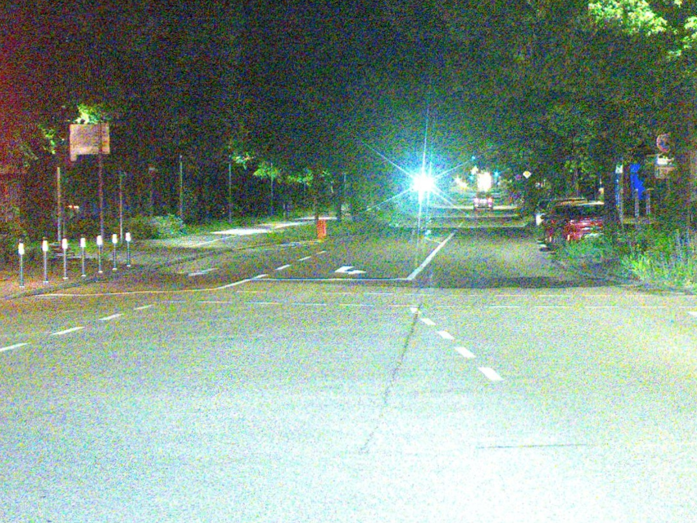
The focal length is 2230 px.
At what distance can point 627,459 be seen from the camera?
13.0 meters

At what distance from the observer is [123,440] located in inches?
547

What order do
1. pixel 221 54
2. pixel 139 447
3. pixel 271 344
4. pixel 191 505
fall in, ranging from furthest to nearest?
1. pixel 221 54
2. pixel 271 344
3. pixel 139 447
4. pixel 191 505

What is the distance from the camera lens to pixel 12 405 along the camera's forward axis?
16.2 m

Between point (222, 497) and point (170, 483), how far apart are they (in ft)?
2.09

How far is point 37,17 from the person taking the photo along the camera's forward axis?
5770 cm

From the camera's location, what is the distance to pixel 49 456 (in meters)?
13.1

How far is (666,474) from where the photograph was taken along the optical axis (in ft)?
40.8

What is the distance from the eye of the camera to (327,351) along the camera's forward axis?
2252 cm

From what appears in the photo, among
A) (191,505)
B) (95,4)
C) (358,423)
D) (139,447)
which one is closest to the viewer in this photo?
(191,505)

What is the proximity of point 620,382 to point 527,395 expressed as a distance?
1.85 m

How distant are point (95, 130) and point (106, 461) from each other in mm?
43609

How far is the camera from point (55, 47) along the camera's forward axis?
5973 cm

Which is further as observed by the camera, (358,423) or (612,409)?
(612,409)

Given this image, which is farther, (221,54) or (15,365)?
(221,54)

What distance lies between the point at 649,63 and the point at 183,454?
31.3 meters

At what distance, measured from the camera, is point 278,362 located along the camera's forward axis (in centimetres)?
2075

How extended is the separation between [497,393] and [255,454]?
15.7 ft

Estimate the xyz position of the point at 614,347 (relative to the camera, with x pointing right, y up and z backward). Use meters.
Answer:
(2.80, -0.90, -23.38)

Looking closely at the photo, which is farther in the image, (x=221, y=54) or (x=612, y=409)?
(x=221, y=54)

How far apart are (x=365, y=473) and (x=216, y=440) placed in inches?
83.1

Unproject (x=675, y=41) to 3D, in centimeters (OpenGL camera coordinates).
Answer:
(584, 389, -3955)

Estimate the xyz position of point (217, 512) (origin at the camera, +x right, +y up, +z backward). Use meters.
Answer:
(-0.62, -1.19, -10.72)
